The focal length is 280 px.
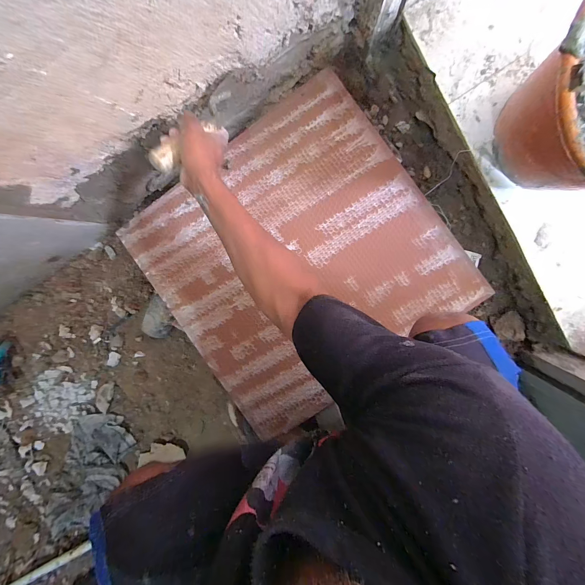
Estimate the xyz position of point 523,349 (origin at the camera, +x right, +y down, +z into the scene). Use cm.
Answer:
(51.0, 12.5, 62.2)

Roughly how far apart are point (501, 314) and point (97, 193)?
2.881 feet

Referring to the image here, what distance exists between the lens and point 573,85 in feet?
0.99

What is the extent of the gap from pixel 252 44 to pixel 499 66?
0.41 meters

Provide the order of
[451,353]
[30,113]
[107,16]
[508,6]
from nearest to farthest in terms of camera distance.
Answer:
[451,353] < [107,16] < [30,113] < [508,6]

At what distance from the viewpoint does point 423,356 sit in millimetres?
228

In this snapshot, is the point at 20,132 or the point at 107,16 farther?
the point at 20,132

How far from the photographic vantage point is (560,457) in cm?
15.4

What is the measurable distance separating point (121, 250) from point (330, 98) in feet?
2.01

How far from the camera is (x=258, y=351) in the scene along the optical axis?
2.077 ft

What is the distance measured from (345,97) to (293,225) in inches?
11.45

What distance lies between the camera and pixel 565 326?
0.54 metres

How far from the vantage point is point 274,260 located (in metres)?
0.39

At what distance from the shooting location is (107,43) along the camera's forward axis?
307mm

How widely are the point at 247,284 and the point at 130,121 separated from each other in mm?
310

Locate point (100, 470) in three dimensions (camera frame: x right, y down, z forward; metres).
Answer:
(-0.530, 0.490, 0.778)

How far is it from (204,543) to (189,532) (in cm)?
2.0

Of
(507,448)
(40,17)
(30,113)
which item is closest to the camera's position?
(507,448)

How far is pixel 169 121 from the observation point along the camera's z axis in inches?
18.88

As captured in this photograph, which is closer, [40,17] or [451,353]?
[451,353]

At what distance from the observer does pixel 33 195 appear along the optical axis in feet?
1.50

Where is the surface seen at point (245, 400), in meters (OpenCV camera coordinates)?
(-0.105, 0.240, 0.629)

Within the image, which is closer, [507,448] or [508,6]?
[507,448]
